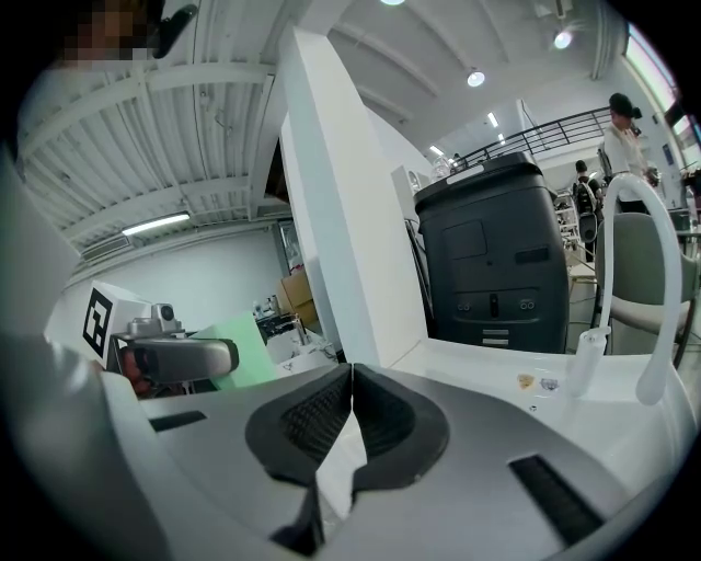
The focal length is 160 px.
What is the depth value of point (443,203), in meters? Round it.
0.54 meters

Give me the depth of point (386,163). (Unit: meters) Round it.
0.50 meters

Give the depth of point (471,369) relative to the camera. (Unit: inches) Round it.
13 inches

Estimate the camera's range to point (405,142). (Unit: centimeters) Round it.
233 centimeters

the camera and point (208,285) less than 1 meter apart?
no

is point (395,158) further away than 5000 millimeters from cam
no

